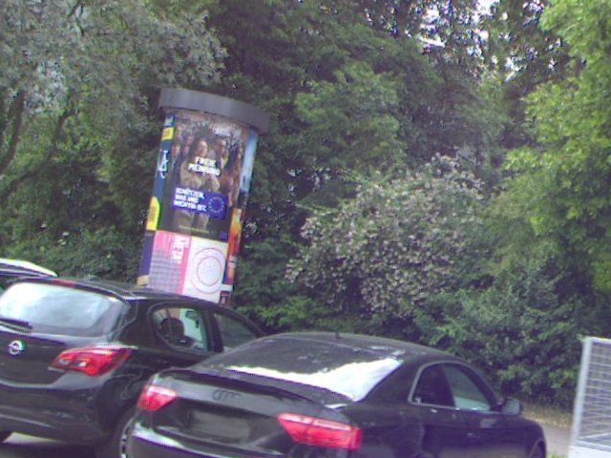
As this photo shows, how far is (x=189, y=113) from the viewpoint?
14205 millimetres

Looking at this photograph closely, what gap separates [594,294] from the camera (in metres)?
17.2

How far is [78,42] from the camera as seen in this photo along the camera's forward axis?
48.5ft

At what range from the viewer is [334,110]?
20.2m

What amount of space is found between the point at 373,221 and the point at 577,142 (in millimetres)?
4190

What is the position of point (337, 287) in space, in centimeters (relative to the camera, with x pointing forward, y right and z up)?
(1948, 69, -116)

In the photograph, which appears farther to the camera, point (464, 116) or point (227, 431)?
point (464, 116)

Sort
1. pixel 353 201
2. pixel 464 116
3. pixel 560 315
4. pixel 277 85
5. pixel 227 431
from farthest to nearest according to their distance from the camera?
pixel 464 116, pixel 277 85, pixel 353 201, pixel 560 315, pixel 227 431

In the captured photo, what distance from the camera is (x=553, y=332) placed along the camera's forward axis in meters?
15.4

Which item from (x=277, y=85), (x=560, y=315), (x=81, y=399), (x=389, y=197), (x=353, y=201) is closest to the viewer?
(x=81, y=399)

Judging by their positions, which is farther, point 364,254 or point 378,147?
point 378,147

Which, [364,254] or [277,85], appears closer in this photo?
[364,254]

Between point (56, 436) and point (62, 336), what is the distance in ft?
2.36

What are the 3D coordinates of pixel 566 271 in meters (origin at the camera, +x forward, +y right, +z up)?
(16.19, 4.61, -0.69)

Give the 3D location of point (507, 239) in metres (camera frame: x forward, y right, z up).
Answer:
(19.92, 4.35, -0.19)

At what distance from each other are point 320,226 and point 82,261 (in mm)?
7388

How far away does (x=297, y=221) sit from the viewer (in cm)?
2147

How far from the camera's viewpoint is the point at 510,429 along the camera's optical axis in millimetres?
7402

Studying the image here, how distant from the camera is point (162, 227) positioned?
14.2m

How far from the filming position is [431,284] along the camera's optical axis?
17951 millimetres

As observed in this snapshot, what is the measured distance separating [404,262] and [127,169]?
6.54m

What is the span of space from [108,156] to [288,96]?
4077mm

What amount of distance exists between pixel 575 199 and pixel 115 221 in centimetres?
1331
